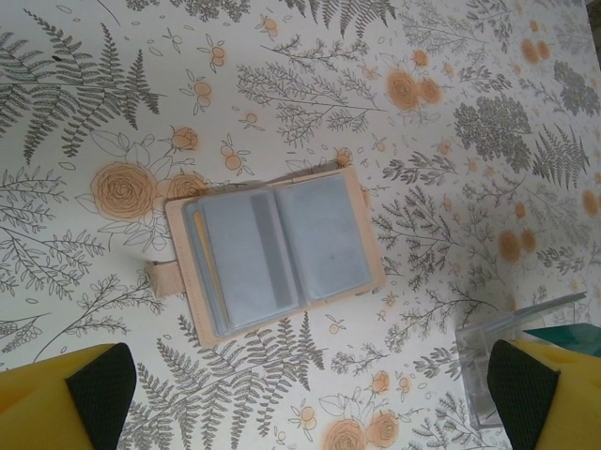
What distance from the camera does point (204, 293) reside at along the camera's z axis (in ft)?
0.828

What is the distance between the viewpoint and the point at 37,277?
0.700 ft

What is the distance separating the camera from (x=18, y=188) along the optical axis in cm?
21.6

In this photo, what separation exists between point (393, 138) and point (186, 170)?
209 mm

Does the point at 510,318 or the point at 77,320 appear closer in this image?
the point at 77,320

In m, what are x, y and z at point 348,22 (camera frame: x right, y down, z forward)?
(0.045, -0.205, 0.366)

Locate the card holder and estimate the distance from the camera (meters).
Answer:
(272, 253), 0.275 meters

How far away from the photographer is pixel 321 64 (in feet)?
1.117

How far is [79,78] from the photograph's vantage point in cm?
24.2

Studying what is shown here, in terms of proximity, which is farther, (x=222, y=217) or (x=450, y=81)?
(x=450, y=81)

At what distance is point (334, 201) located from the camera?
298 millimetres

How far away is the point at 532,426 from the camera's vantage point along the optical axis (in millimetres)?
76

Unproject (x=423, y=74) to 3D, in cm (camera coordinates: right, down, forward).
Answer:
(13.4, -16.9, 40.7)

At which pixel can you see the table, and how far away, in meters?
(84,84), 0.243 meters

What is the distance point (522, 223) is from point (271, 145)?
1.100ft

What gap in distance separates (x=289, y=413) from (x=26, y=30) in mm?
316

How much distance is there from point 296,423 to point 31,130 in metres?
0.268

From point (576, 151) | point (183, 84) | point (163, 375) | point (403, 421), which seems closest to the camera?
point (163, 375)

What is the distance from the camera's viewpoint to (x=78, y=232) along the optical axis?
227 mm
